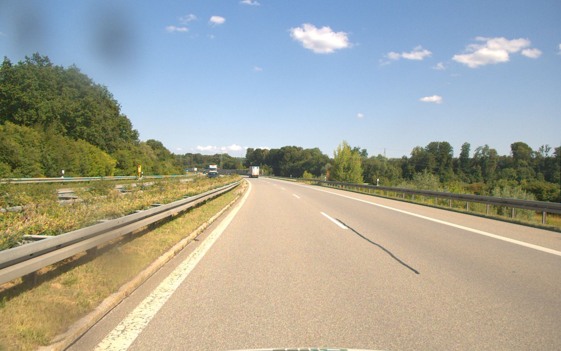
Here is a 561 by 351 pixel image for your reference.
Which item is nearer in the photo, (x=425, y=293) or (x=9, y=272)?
(x=9, y=272)

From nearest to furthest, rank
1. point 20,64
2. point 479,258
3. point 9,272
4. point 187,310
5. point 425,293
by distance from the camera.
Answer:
point 9,272 < point 187,310 < point 425,293 < point 479,258 < point 20,64

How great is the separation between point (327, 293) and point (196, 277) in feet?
6.91

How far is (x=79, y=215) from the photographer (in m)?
7.04

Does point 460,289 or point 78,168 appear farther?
point 78,168

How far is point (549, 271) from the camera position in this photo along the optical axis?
7623 millimetres

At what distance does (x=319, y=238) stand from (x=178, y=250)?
12.0ft

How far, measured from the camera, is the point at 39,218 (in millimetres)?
6791

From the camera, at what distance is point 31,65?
6212 centimetres

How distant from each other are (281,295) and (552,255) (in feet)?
20.3

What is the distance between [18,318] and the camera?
430cm

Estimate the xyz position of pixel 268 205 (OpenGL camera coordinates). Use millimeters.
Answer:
(-823, -1556, -23321)

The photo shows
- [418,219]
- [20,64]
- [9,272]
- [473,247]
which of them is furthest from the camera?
[20,64]

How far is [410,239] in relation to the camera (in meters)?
11.3

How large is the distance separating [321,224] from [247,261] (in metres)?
6.65

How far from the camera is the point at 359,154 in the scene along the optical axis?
68.0 metres

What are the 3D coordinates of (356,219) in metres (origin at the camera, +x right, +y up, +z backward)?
(2.45, -1.55, -16.32)

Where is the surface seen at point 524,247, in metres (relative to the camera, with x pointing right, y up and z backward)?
(5.15, -1.53, -10.16)

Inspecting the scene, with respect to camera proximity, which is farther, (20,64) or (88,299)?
(20,64)

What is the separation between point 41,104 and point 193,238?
54.1 m

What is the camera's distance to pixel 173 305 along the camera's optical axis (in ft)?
18.1

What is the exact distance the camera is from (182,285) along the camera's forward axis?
6.50 metres

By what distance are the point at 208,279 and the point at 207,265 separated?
1.10m
